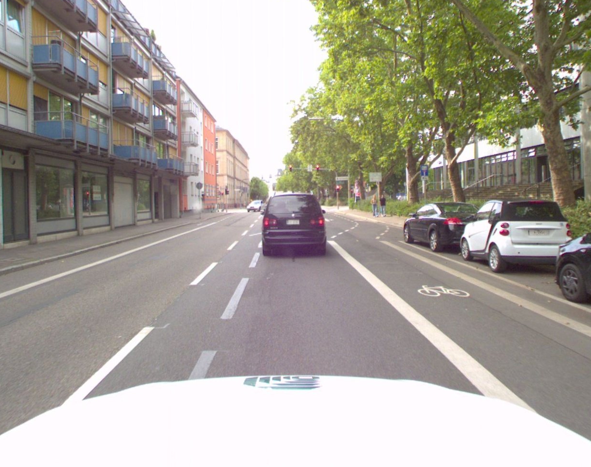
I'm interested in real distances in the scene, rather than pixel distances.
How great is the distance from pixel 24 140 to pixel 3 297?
9126mm

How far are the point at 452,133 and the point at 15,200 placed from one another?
19.7 meters

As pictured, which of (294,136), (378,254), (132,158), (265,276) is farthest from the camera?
(294,136)

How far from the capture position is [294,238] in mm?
12018

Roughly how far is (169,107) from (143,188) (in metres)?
8.84

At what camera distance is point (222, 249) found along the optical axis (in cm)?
1449

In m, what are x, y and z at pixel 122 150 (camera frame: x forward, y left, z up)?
(24.50, 9.43, 4.46)

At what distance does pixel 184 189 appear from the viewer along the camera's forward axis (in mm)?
43505

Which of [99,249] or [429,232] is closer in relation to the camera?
[429,232]

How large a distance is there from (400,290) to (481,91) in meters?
16.0

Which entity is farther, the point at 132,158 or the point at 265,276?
the point at 132,158

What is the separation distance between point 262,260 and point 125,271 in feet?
10.8

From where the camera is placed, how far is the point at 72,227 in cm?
1987

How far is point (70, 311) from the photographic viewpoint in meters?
6.74

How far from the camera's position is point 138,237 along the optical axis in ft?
70.4

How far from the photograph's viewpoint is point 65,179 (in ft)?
65.7

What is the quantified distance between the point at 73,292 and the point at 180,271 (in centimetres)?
237

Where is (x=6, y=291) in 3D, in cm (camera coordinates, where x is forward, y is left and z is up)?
(852, 542, -106)

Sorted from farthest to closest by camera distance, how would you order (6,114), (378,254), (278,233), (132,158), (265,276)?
(132,158) > (6,114) > (378,254) > (278,233) > (265,276)

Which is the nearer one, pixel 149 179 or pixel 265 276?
pixel 265 276

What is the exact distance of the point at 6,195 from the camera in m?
15.1

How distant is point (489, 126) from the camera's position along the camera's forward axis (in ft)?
56.9

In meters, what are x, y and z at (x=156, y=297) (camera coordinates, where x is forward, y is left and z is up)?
(7.41, 2.24, -1.00)
